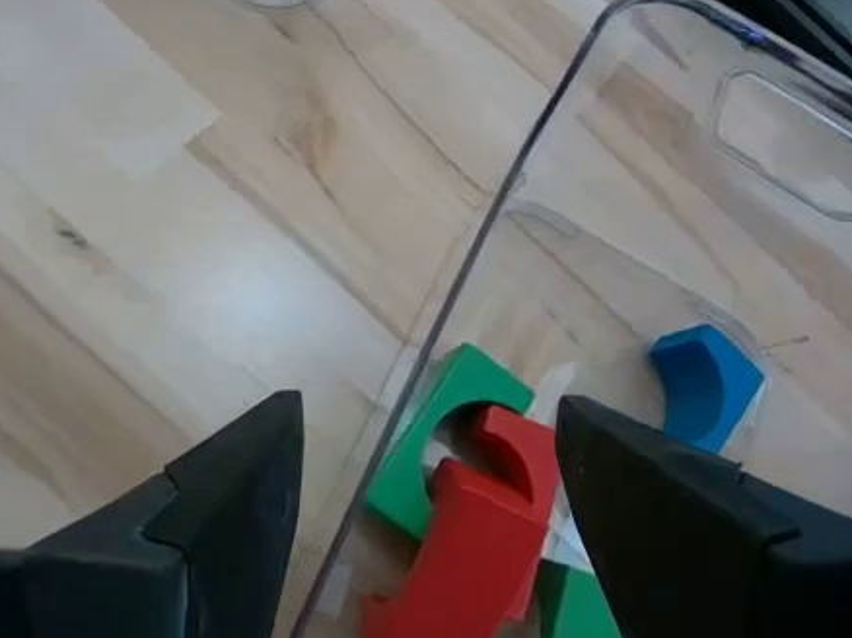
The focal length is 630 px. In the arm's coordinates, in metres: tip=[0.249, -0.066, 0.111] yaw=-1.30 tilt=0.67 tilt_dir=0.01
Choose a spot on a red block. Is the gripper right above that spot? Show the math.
Red block: at (438, 619)
Spot straight below the gripper: (343, 456)
Gap right in the picture ≈ 0.023 m
Gap up in the picture ≈ -0.048 m
Picture right, in the arm's axes = (cos(yaw), sin(yaw)) = (cos(-1.30), sin(-1.30)) = (0.267, -0.964)
Picture up, in the arm's axes = (-sin(yaw), cos(yaw)) = (0.964, 0.267)
Move = gap right × picture right + gap up × picture up = 0.023 × (0.267, -0.964) + (-0.048) × (0.964, 0.267) = (-0.040, -0.035) m
New position = tip + move = (0.249, -0.066) + (-0.040, -0.035) = (0.209, -0.101) m
Distance to move = √((-0.040)² + (-0.035)²) = 0.053 m
Lined up (within 0.02 m)? 0.053 ≥ 0.02, so no
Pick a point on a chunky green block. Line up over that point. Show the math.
Chunky green block: at (473, 382)
Spot straight below the gripper: (343, 456)
Gap right in the picture ≈ 0.037 m
Gap up in the picture ≈ 0.022 m
Picture right, in the arm's axes = (cos(yaw), sin(yaw)) = (cos(-1.30), sin(-1.30)) = (0.267, -0.964)
Picture up, in the arm's axes = (-sin(yaw), cos(yaw)) = (0.964, 0.267)
Move = gap right × picture right + gap up × picture up = 0.037 × (0.267, -0.964) + 0.022 × (0.964, 0.267) = (0.031, -0.030) m
New position = tip + move = (0.249, -0.066) + (0.031, -0.030) = (0.280, -0.096) m
Distance to move = √(0.031² + (-0.030)²) = 0.043 m
Lined up before the move (within 0.02 m)? 0.043 ≥ 0.02, so no
